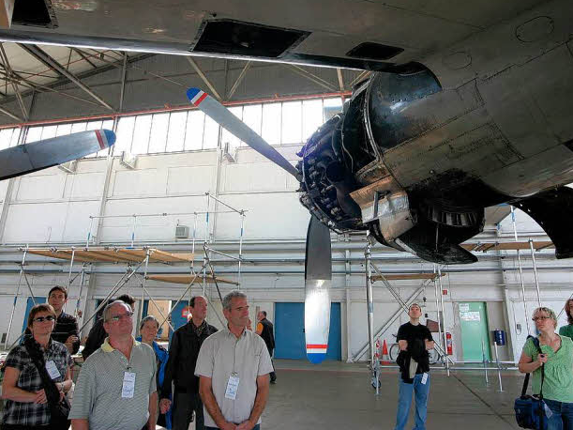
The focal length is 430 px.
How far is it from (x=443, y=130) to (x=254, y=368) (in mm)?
2474

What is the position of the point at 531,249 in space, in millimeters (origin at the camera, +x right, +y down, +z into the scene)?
(7030, 947, 12394)

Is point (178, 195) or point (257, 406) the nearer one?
point (257, 406)

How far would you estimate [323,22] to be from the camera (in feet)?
8.99

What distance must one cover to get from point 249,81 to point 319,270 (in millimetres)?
14712

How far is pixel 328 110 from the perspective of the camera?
6503 millimetres

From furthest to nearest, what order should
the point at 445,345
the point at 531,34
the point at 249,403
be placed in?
the point at 445,345 → the point at 249,403 → the point at 531,34

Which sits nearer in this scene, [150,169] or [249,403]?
[249,403]

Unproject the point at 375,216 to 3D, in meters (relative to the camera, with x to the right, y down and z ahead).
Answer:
(0.87, 0.00, 4.22)

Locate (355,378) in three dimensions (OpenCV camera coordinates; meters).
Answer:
(1.94, 4.51, 12.45)

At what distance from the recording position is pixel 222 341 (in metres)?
3.76

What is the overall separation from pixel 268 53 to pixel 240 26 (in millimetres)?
380

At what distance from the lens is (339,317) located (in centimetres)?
1729

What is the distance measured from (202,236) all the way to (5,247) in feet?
29.2

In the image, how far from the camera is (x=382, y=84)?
3873 millimetres

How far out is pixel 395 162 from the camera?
381 centimetres

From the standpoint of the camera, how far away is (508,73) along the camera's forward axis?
2801 mm

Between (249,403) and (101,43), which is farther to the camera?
(249,403)

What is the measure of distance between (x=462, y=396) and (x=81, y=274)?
630 inches

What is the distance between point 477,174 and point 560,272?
47.6 ft

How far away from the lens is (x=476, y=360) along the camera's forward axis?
51.8 feet

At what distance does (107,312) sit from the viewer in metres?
3.39

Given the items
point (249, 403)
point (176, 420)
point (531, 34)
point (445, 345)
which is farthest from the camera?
point (445, 345)
